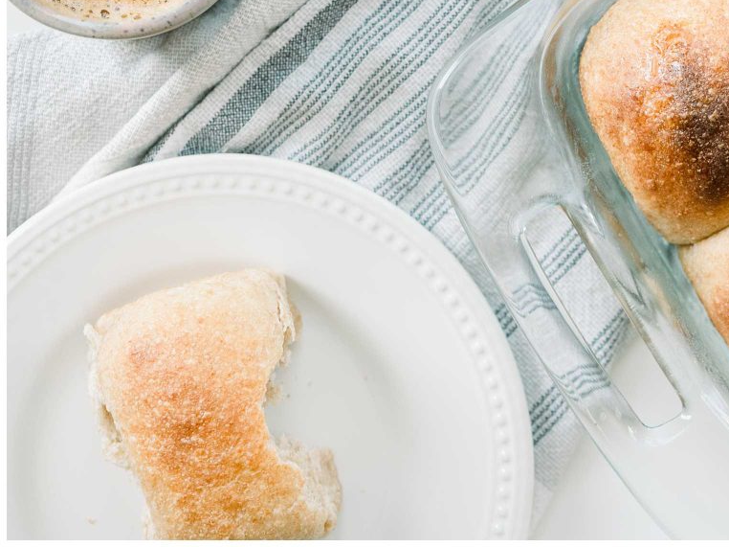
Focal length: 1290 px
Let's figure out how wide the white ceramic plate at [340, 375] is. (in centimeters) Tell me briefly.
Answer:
Around 20.2 centimeters across.
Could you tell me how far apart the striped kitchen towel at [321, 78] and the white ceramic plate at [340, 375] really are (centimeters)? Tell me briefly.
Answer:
They're about 11.6 centimeters apart.
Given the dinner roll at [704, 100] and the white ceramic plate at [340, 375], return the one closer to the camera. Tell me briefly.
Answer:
The dinner roll is closer.
